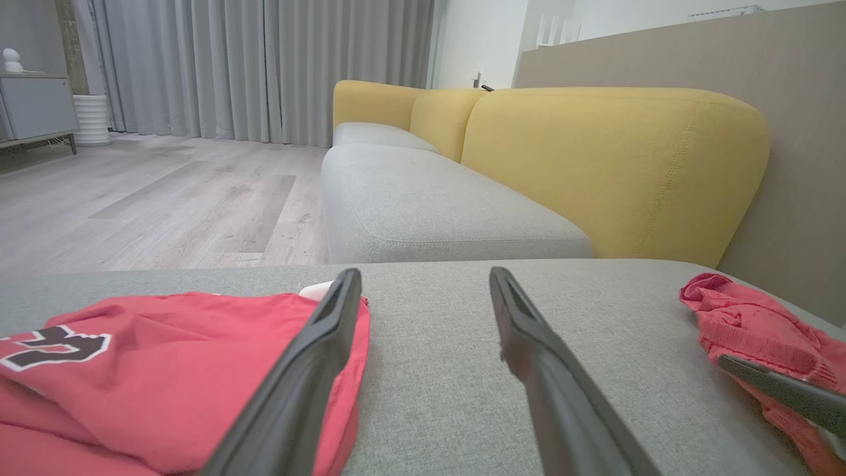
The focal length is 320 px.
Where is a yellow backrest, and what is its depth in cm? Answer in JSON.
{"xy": [638, 159], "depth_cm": 69.4}
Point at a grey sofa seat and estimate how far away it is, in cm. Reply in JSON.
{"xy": [415, 209], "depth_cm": 67.3}
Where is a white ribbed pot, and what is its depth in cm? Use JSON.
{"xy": [89, 104], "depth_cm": 216.7}
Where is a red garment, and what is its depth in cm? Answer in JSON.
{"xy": [168, 357], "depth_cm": 18.1}
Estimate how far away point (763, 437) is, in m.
0.21
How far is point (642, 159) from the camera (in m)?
0.69
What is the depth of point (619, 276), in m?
0.44
